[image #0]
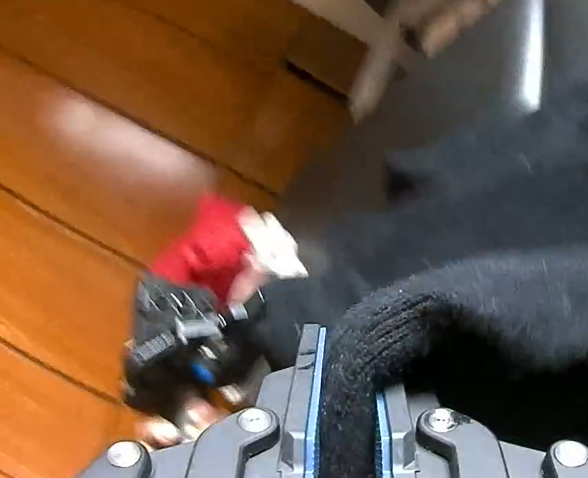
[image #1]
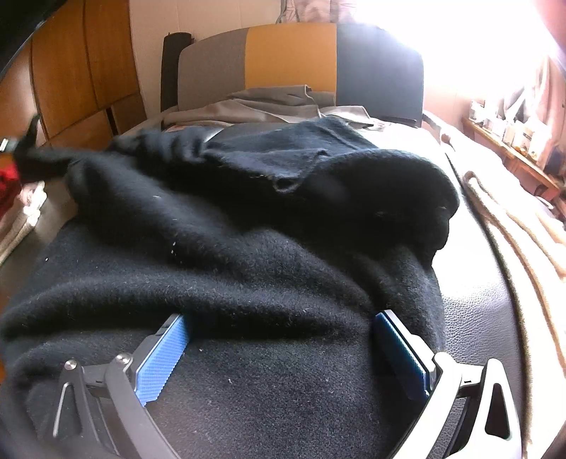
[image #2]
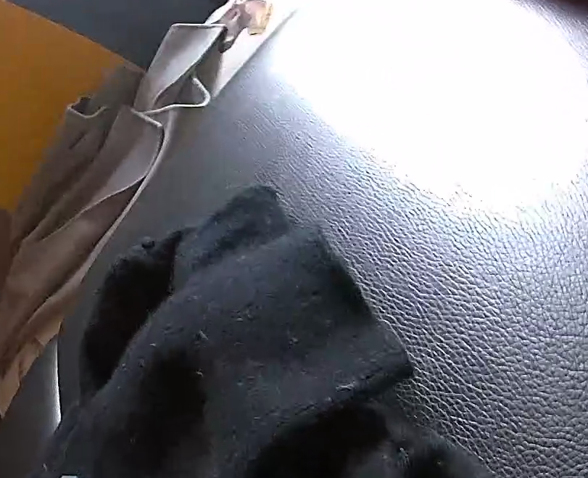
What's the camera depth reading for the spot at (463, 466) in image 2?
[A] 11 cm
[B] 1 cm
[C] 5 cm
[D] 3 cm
A
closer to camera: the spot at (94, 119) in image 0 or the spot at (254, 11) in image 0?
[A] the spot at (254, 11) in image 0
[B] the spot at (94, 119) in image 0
B
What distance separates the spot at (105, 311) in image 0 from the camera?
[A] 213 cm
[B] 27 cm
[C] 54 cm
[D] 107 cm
D
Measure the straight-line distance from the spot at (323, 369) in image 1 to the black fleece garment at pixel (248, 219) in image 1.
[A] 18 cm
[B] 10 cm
B
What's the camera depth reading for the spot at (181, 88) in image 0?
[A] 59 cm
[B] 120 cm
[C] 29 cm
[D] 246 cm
B
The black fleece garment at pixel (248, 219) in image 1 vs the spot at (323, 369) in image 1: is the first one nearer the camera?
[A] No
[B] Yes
A
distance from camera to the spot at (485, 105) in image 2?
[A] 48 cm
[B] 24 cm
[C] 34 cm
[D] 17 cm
D
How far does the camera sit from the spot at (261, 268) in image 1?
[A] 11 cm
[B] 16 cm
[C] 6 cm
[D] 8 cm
A
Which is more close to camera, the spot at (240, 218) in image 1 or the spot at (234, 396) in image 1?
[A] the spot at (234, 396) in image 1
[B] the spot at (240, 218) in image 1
A
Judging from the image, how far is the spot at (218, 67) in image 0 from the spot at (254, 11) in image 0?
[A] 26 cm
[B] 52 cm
A
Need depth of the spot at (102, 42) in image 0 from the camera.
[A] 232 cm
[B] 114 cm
B
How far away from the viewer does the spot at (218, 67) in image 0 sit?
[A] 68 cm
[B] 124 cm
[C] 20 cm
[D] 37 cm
B
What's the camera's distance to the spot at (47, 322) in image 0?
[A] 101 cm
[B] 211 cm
A
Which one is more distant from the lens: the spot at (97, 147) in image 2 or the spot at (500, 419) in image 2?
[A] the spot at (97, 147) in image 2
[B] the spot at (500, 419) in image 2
A
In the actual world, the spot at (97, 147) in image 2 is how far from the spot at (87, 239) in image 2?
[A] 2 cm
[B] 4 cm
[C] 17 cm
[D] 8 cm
C
